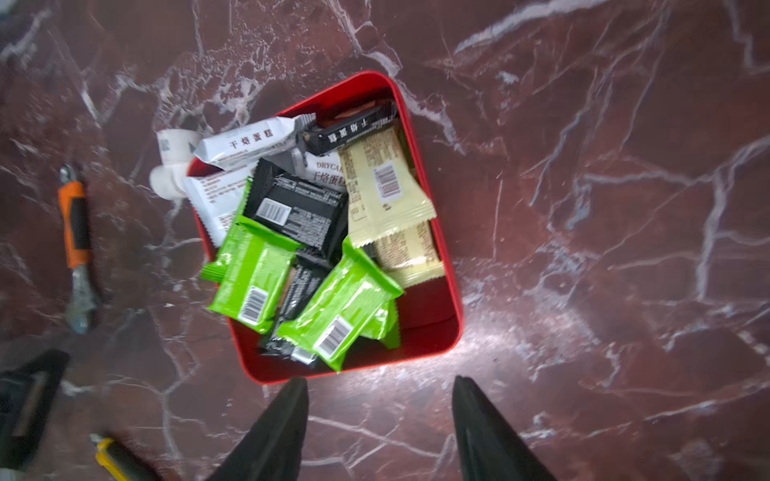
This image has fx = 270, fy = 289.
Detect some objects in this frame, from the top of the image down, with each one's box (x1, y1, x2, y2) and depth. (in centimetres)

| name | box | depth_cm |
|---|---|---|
| red plastic bin | [188, 71, 464, 384] | 23.7 |
| black snack packet | [300, 101, 398, 156] | 17.9 |
| white snack packet | [195, 113, 315, 171] | 18.7 |
| beige snack packet | [339, 127, 436, 247] | 17.2 |
| white snack packet | [297, 151, 346, 192] | 21.9 |
| black snack packet | [243, 160, 348, 260] | 20.5 |
| white snack packet | [184, 160, 257, 247] | 22.5 |
| orange adjustable wrench | [58, 164, 99, 334] | 34.7 |
| green snack packet | [201, 178, 252, 283] | 21.7 |
| black plastic part | [70, 197, 90, 250] | 33.5 |
| green snack packet | [209, 216, 301, 334] | 21.1 |
| beige snack packet | [374, 222, 445, 289] | 19.0 |
| green snack packet | [277, 238, 403, 372] | 18.8 |
| black snack packet | [259, 250, 331, 367] | 20.3 |
| green snack packet | [359, 300, 400, 349] | 21.0 |
| yellow black tool | [89, 433, 160, 481] | 35.8 |

